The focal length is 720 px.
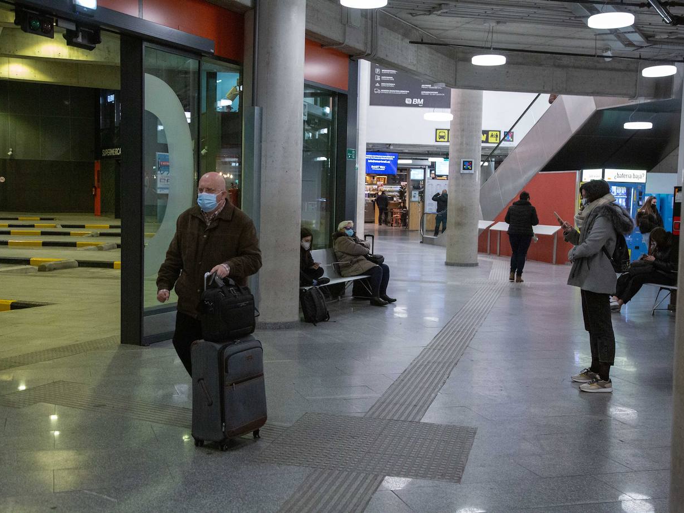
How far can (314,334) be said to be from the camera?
7.88 metres

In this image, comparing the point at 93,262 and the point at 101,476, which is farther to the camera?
the point at 93,262

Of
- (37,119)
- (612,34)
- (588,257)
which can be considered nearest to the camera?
(588,257)

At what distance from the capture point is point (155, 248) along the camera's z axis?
7.33 metres

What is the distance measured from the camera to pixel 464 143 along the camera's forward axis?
16042 millimetres

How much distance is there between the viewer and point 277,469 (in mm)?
3914

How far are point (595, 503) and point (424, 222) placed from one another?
21.5 m

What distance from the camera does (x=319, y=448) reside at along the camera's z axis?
4248 millimetres

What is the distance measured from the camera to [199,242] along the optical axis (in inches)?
175

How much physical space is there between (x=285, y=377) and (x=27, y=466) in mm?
2434

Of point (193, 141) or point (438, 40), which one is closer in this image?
point (193, 141)

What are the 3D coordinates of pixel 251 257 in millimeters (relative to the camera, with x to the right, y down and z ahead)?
(-555, 5, 4440)

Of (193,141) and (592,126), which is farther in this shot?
(592,126)

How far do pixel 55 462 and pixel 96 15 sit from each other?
3898 millimetres

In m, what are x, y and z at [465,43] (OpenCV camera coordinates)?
(2.35, -4.07, 13.85)

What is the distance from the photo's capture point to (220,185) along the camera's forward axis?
14.6 feet

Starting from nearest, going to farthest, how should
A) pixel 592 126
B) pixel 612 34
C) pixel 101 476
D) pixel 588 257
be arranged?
pixel 101 476
pixel 588 257
pixel 612 34
pixel 592 126

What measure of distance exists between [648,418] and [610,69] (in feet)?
39.0

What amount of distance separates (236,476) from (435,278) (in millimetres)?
10127

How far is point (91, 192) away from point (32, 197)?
2.21m

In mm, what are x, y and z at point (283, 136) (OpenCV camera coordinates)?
(-646, -1325, 8006)

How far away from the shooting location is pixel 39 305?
9587mm

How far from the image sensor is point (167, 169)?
7.40 m
